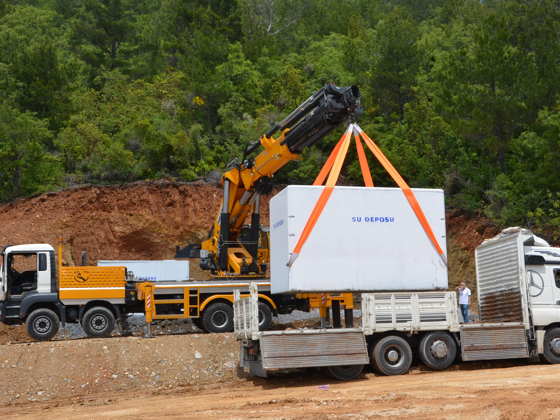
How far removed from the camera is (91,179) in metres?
30.5

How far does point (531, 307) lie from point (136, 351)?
945 centimetres

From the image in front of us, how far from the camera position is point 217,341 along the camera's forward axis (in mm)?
14521

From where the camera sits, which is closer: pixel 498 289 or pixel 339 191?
pixel 339 191

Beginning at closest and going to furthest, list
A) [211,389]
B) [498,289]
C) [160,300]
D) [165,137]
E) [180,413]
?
[180,413]
[211,389]
[498,289]
[160,300]
[165,137]

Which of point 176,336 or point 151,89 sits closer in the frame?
point 176,336

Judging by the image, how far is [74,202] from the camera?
1132 inches

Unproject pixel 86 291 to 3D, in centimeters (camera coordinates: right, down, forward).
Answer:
(-578, 245, 1719)

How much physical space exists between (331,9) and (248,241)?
45.9 metres

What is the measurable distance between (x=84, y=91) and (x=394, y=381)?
32.1 meters

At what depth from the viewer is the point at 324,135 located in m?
14.5

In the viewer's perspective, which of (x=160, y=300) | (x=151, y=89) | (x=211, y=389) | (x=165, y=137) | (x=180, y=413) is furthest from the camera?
(x=151, y=89)

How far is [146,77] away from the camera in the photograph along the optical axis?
4217 cm

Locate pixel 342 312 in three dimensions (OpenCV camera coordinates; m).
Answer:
(2.45, 4.06, 22.74)

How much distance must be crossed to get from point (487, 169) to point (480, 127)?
403 centimetres

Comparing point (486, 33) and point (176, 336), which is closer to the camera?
point (176, 336)

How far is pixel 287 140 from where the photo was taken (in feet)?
50.2

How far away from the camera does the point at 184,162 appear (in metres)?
31.9

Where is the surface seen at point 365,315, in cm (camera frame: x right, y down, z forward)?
(178, 220, 1203)

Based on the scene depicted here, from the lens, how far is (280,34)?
4999 centimetres

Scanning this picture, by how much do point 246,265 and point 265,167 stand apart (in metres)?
3.63

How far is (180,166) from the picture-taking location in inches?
1263

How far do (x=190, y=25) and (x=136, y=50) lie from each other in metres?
7.05
